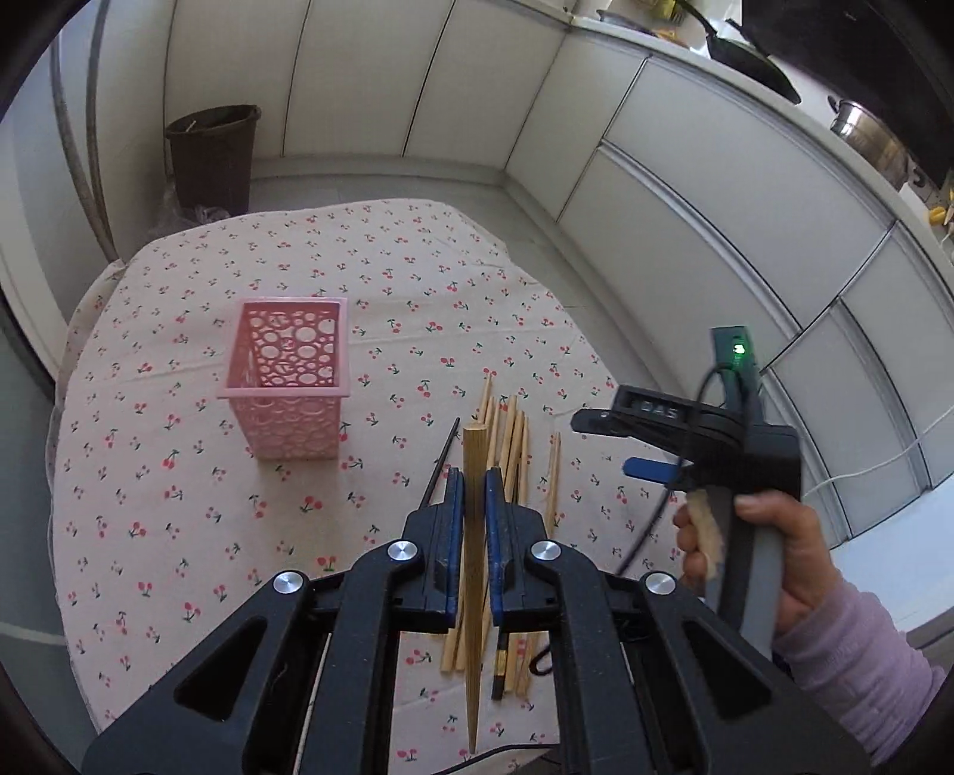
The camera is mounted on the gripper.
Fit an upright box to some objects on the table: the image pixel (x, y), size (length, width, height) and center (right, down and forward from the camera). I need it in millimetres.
pink plastic basket: [288, 377], [79, 75, 101], [-128, 1, 233] mm

